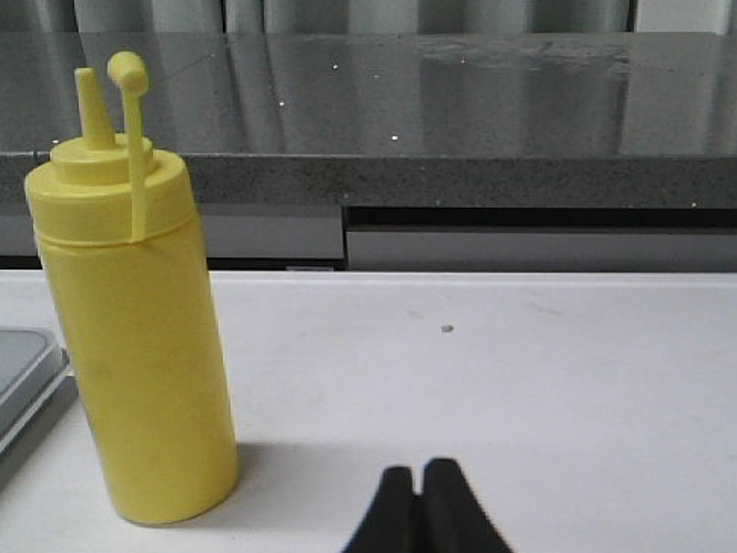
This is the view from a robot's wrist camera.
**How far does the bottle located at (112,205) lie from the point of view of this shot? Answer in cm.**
Around 27.7 centimeters

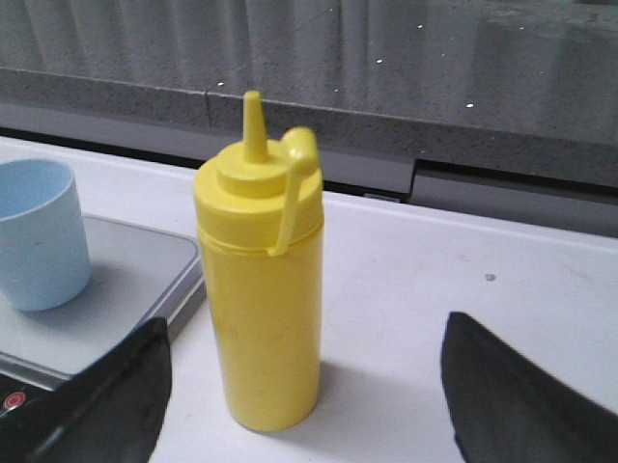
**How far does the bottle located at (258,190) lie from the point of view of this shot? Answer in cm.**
Around 20.7 centimeters

